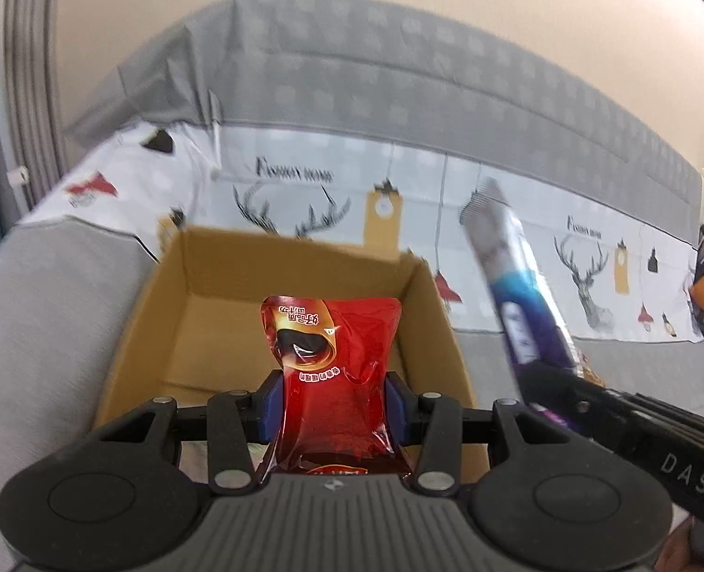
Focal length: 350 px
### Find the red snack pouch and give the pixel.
(x=334, y=357)

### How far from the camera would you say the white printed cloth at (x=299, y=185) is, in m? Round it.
~0.55 m.

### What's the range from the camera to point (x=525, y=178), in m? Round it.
~0.59 m.

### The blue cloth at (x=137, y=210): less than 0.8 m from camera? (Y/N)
No blue cloth in this image.

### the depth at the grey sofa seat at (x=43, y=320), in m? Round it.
~0.19 m.

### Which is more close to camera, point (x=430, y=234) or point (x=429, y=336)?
Point (x=429, y=336).

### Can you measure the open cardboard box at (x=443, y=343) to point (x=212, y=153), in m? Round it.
~0.45 m.

